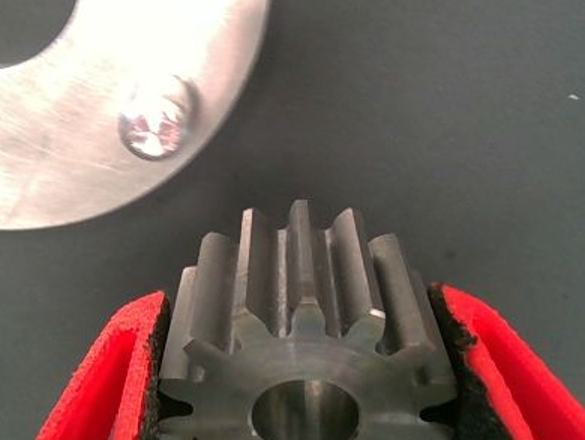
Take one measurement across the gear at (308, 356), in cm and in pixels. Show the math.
Actual size ≈ 3.9 cm
Endpoints: (166, 352), (448, 360)
Size in pixels = √((448 - 166)² + (360 - 352)²) = 282 px
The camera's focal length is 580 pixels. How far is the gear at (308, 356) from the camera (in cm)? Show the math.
Distance = focal length × actual size / size in pixels = 580 × 3.9 / 282 = 8.0 cm
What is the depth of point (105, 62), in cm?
13.8
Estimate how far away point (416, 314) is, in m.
0.080
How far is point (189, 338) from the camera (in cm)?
7.7
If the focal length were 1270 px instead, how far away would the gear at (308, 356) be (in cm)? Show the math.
Distance = focal length × actual size / size in pixels = 1270 × 3.9 / 282 = 17.6 cm
